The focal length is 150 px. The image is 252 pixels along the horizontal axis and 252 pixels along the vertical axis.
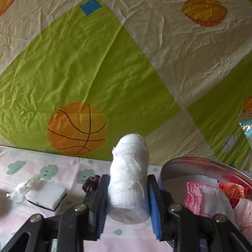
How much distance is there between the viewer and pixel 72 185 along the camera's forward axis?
0.283 m

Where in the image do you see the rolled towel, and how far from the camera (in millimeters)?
[128, 182], 97 millimeters

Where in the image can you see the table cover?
(9, 224)

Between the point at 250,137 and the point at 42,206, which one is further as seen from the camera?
the point at 42,206

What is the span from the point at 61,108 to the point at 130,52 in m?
0.193

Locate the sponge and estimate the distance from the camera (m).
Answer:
(46, 193), 0.209 m

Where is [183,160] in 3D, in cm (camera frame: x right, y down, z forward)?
(14.3, 8.4, 34.3)

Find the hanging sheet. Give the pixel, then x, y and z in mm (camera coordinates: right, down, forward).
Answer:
(87, 54), at (-79, -151, 283)

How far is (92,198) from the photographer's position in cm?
8.6

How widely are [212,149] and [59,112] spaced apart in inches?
17.75

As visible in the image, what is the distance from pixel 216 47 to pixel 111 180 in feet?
1.328

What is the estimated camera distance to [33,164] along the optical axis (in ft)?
1.063

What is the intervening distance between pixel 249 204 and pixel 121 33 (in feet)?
1.495

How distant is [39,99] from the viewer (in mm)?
300

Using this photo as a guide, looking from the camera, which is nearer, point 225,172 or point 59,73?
point 59,73

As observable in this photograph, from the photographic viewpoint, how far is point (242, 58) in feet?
1.016

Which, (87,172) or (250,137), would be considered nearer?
(250,137)

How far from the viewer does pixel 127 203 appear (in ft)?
0.276

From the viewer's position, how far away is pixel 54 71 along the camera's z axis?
0.936ft

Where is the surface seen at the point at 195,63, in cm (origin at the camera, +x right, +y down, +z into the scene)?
(16.7, -15.5, 31.4)

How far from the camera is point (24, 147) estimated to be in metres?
0.359
